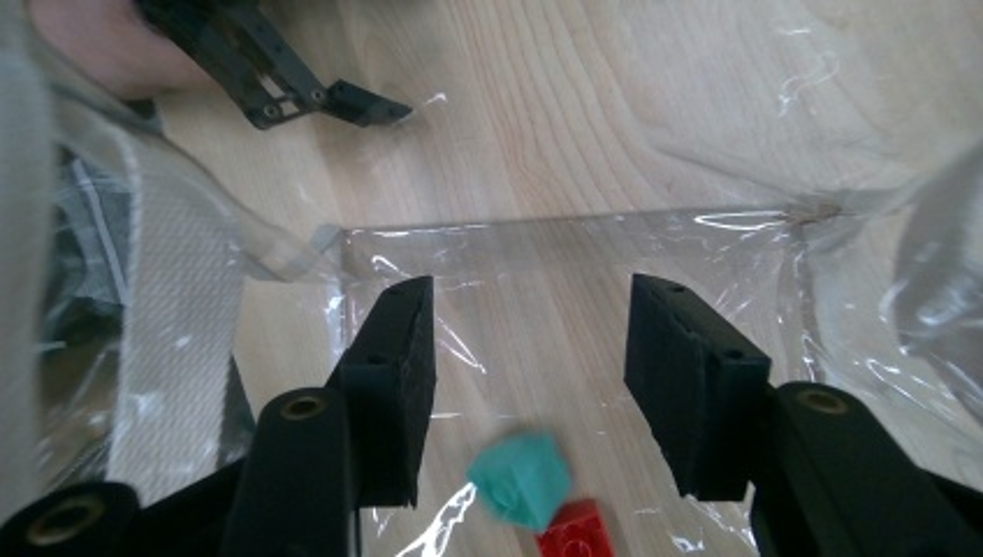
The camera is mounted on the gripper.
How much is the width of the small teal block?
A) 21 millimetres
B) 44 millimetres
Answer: B
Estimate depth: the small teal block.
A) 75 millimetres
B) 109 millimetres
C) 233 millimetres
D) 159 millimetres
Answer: C
